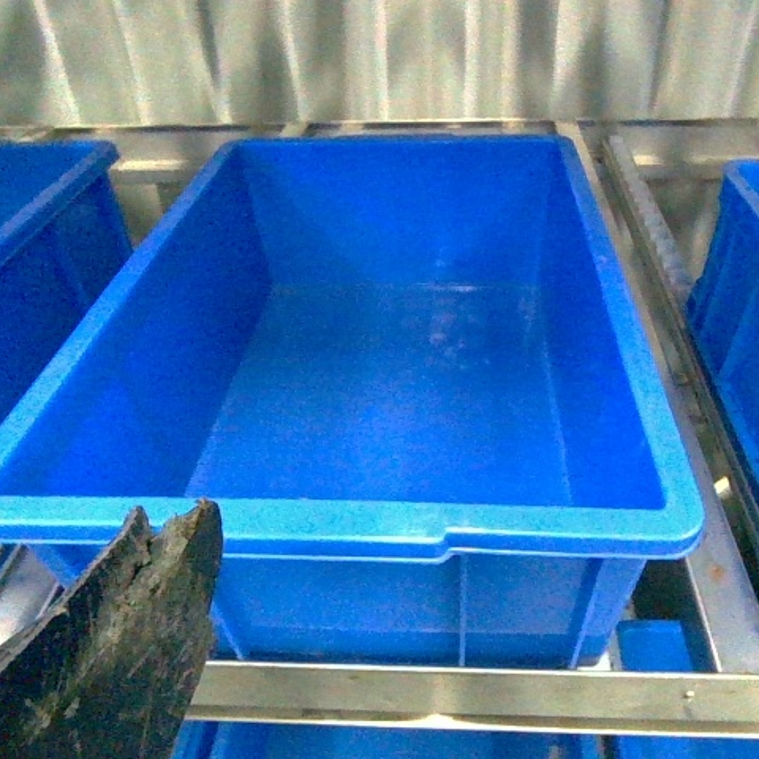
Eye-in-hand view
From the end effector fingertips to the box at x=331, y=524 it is 18.7 cm.
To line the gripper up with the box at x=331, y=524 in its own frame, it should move 5.6 cm to the left and 12.0 cm down.
